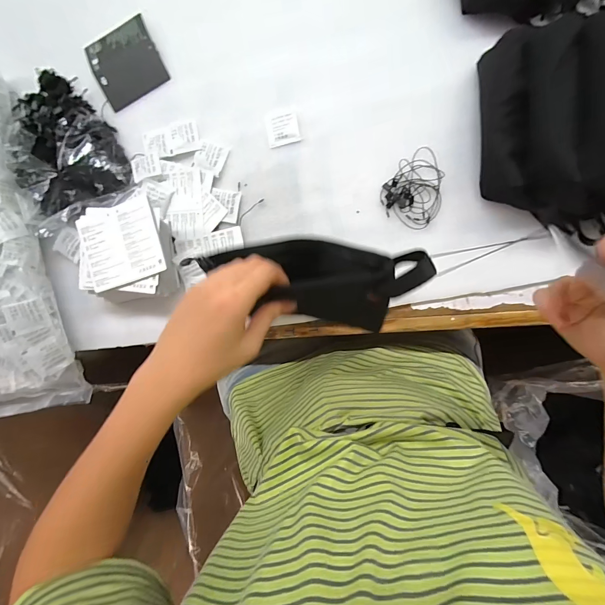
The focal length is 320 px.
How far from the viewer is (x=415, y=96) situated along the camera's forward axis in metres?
0.387

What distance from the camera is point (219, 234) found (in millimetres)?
411

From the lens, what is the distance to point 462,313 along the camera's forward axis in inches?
15.17

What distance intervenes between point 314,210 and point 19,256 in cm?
37.4

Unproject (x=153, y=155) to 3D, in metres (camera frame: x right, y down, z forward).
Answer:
(-0.195, -0.192, 0.419)

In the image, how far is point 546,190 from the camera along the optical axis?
0.322 m

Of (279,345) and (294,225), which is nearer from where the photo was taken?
(294,225)

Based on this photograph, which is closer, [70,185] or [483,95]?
[483,95]

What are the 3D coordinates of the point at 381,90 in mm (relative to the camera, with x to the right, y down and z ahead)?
(97, -260, 396)

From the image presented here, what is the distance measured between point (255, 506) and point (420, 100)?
476mm

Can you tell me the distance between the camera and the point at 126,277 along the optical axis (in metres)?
0.389

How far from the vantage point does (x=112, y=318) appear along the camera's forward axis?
0.440 m

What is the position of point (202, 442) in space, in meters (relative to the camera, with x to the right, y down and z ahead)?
(-0.200, 0.281, 0.642)

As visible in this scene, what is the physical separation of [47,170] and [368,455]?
490 millimetres

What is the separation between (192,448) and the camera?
624 millimetres

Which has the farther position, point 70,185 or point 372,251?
point 70,185

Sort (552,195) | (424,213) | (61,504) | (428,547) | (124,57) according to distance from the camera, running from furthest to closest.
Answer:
1. (124,57)
2. (424,213)
3. (552,195)
4. (61,504)
5. (428,547)

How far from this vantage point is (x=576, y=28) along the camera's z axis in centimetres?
30.0

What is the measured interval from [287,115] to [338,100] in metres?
0.066

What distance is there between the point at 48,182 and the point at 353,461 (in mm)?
474

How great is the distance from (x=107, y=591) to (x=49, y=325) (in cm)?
31.4

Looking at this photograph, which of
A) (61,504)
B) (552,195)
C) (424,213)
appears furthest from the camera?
(424,213)

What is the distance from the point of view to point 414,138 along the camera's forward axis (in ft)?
1.257
